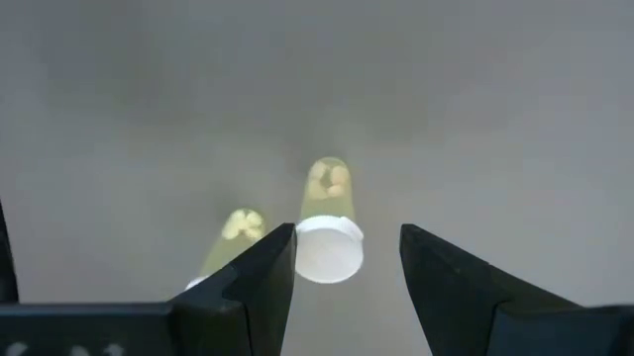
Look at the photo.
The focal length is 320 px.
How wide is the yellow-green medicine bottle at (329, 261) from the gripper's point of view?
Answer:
18 millimeters
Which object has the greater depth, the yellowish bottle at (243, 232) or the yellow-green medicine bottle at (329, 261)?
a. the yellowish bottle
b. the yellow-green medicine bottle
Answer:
a
